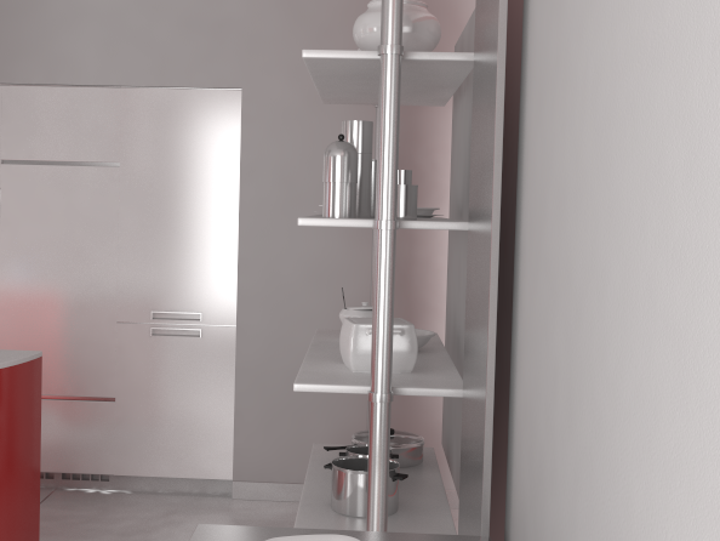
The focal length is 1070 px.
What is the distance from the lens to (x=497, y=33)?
2.57m

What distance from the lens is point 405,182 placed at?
3386 mm

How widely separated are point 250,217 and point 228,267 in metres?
0.27

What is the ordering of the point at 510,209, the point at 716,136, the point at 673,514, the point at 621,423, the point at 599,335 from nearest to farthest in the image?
the point at 716,136 < the point at 673,514 < the point at 621,423 < the point at 599,335 < the point at 510,209

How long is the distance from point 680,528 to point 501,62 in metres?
1.53

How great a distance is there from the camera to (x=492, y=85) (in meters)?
2.64

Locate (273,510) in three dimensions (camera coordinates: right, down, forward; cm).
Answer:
(-42, 115, 518)

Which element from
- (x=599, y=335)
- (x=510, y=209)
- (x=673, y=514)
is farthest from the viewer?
(x=510, y=209)

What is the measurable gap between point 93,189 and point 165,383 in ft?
3.37

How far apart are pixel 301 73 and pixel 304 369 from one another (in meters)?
2.09

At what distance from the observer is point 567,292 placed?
1.97m

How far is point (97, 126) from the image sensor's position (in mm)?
5256

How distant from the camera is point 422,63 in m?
3.33

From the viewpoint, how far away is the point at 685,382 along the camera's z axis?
1243 millimetres

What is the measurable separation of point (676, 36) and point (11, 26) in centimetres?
455

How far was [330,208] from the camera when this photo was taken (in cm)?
347

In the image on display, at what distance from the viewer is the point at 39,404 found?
4102 millimetres

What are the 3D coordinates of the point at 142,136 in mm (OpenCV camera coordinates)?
(-1075, -662, 5256)

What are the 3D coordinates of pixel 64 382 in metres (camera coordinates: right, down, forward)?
(-1.48, 0.56, 5.33)

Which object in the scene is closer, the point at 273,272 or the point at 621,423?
the point at 621,423

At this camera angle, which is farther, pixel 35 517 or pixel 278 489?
pixel 278 489

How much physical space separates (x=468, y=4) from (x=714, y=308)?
14.0ft

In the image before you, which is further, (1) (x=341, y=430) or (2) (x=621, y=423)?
(1) (x=341, y=430)
